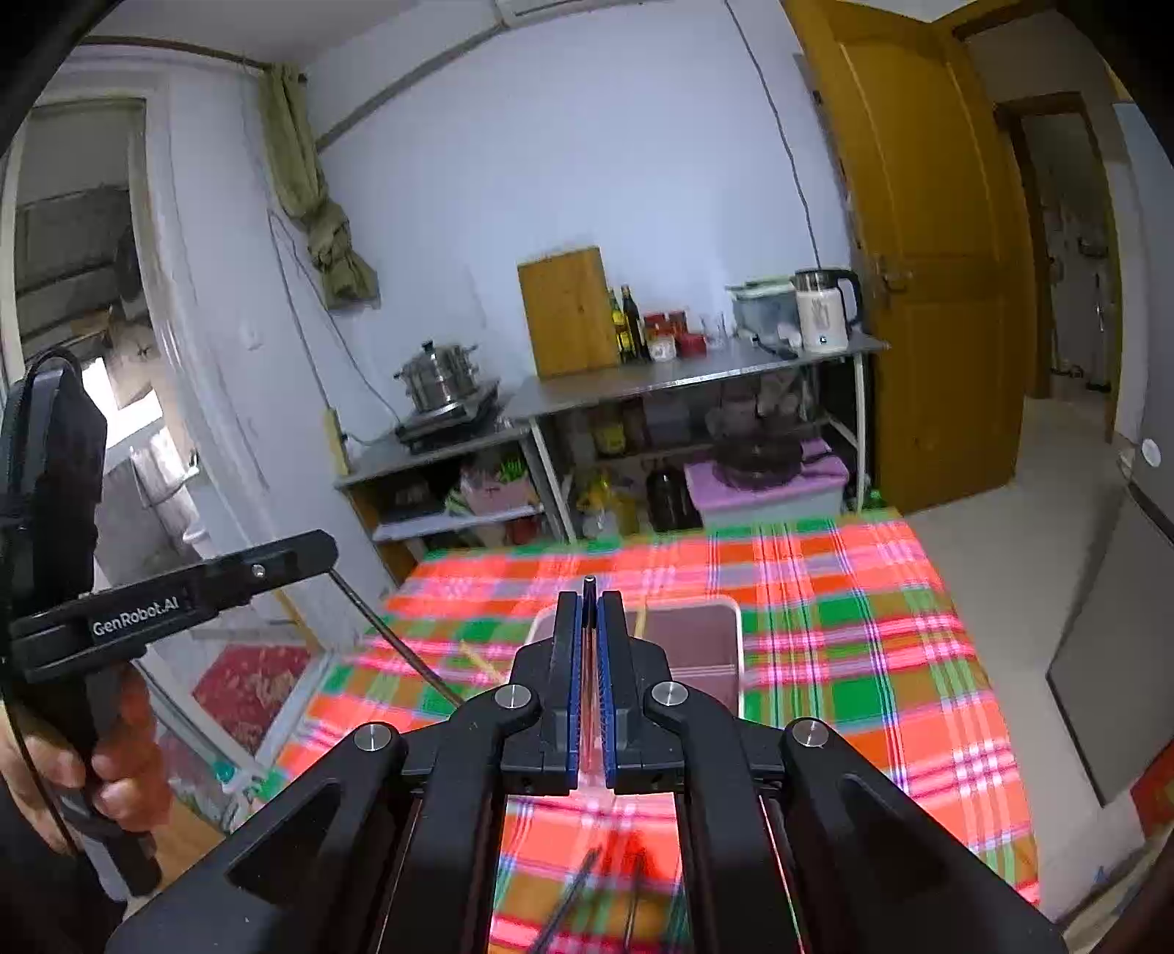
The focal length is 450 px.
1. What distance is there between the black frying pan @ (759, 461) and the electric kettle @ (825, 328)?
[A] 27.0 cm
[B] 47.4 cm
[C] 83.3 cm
[B] 47.4 cm
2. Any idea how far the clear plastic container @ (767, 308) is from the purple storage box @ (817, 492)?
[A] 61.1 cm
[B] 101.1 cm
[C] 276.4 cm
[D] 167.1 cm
[A] 61.1 cm
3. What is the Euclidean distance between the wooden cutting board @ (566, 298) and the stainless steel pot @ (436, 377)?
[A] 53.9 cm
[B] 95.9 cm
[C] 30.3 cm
[A] 53.9 cm
